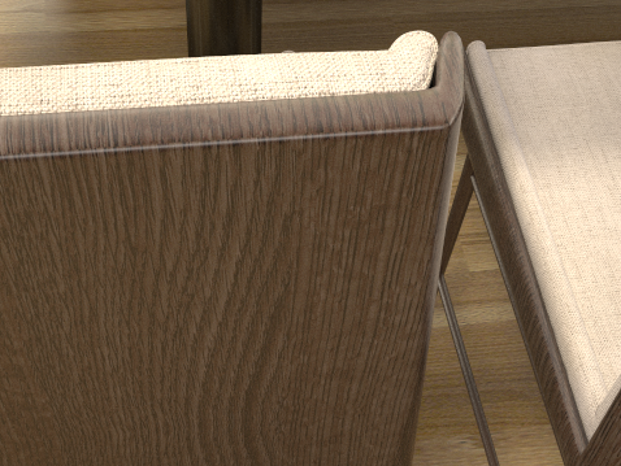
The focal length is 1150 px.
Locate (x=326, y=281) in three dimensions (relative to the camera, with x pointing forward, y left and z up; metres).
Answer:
(0.57, -0.01, -0.02)

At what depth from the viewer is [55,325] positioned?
1.85ft

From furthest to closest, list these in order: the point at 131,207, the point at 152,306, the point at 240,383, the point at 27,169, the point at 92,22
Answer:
the point at 92,22, the point at 240,383, the point at 152,306, the point at 131,207, the point at 27,169

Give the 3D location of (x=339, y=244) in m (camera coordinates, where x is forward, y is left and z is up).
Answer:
(0.54, -0.01, -0.01)

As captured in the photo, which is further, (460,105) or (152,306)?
(152,306)

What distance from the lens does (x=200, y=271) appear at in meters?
0.55

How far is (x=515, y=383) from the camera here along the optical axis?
4.88ft

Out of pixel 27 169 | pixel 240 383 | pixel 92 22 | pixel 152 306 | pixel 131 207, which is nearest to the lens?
pixel 27 169

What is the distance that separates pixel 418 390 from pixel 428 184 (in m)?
0.21

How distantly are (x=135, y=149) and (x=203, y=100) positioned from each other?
0.12ft

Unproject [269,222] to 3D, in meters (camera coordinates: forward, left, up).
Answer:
(0.52, 0.02, 0.00)

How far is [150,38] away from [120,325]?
140cm

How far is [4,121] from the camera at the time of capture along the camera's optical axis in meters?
0.47

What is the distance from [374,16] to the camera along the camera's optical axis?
1985mm

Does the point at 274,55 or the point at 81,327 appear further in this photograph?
the point at 81,327

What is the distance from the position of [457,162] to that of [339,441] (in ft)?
3.54

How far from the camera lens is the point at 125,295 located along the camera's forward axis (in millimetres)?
552

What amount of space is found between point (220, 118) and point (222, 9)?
1.04 metres

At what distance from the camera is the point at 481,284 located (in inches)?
62.9

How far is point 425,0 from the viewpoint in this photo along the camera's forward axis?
202cm

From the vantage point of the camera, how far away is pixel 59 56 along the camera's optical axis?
6.15ft

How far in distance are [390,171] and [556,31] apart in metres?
1.57

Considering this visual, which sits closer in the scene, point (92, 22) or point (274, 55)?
point (274, 55)
